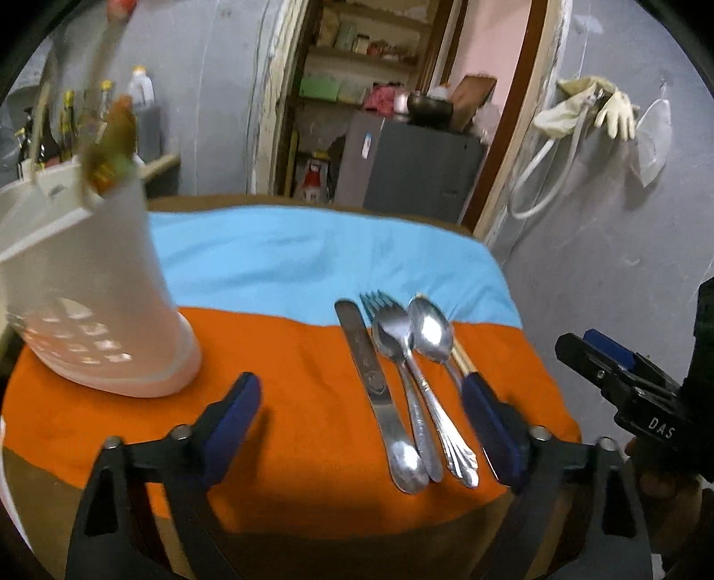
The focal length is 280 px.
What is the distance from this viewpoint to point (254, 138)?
0.549 meters

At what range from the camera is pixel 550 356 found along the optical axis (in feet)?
2.221

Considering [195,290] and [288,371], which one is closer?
[288,371]

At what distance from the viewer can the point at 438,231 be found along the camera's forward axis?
0.342 metres

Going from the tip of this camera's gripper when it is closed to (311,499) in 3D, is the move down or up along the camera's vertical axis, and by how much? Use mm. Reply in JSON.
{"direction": "down", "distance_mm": 69}

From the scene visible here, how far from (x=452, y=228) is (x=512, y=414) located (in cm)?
34.2

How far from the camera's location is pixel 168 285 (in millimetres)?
190

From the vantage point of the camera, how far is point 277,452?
131 mm

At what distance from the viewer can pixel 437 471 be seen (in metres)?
0.138

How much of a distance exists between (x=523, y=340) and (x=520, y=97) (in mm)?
822

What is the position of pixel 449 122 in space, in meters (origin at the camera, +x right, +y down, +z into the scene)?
(0.430, -0.846, 1.041)

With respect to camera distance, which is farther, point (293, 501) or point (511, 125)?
point (511, 125)

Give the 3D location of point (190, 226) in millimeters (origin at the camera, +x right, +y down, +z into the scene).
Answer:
(-176, -78, 241)

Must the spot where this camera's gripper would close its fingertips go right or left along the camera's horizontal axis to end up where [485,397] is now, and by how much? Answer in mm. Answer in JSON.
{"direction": "right", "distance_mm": 47}

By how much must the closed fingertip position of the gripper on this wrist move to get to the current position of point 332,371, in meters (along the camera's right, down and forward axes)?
(-0.017, 0.013, 0.051)

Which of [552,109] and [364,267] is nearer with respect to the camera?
[364,267]

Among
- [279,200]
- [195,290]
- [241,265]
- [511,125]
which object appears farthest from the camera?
[511,125]

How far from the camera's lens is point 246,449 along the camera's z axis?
0.127 meters

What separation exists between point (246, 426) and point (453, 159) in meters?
1.215

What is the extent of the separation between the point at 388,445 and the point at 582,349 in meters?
0.134

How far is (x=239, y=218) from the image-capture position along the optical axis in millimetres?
264

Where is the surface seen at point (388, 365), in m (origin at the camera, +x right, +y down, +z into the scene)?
(0.022, 0.047, 0.197)

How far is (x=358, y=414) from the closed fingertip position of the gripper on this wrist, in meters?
0.047

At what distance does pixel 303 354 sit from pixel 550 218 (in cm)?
86.6

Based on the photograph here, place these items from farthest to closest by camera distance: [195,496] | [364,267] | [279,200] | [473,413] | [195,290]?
[279,200]
[364,267]
[195,290]
[473,413]
[195,496]

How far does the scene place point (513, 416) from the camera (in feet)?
0.249

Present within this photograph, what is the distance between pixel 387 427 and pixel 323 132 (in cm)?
190.6
